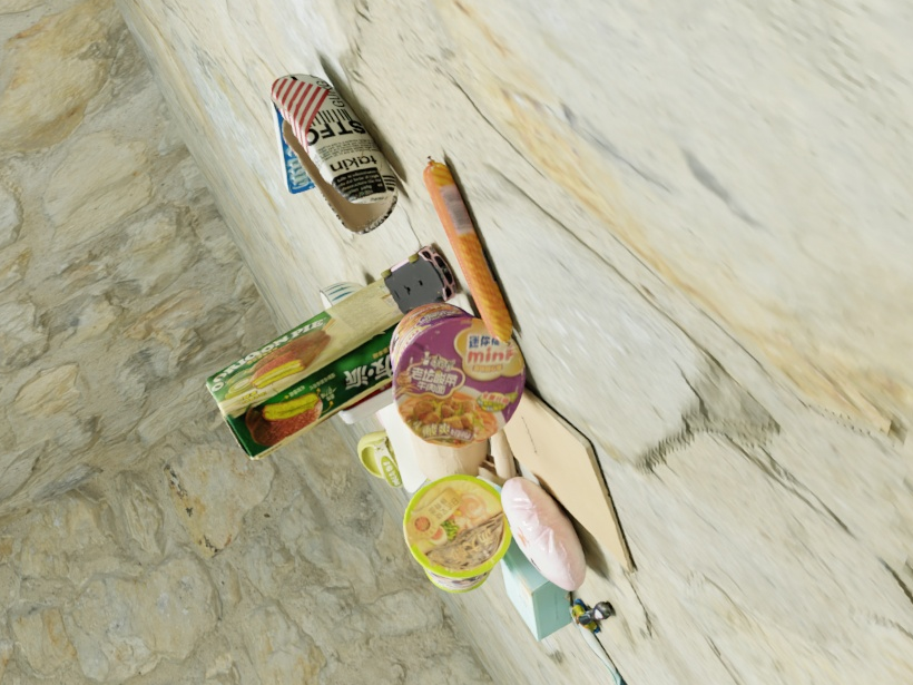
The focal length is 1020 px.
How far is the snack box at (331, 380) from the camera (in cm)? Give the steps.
Edge pixels: (229, 429), (390, 329)
Real size ≈ 19.6 cm
Apparent size = √((390 − 229)² + (429 − 329)²) = 190 px
Distance from the camera = focal length × real size / apparent size = 1020 × 19.6 / 190 = 105.2 cm
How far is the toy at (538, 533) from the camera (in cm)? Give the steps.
Edge pixels: (506, 480), (581, 585)
Real size ≈ 12.6 cm
Apparent size = √((581 − 506)² + (585 − 480)²) = 129 px
Distance from the camera = focal length × real size / apparent size = 1020 × 12.6 / 129 = 99.6 cm
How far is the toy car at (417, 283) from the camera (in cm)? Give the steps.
Edge pixels: (392, 298), (450, 264)
Real size ≈ 6.2 cm
Apparent size = √((450 − 392)² + (298 − 264)²) = 67 px
Distance from the camera = focal length × real size / apparent size = 1020 × 6.2 / 67 = 94.4 cm
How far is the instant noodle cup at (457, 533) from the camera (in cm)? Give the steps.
Edge pixels: (457, 474), (457, 592)
Real size ≈ 12.7 cm
Apparent size = 592 − 474 = 118 px
Distance from the camera = focal length × real size / apparent size = 1020 × 12.7 / 118 = 109.8 cm
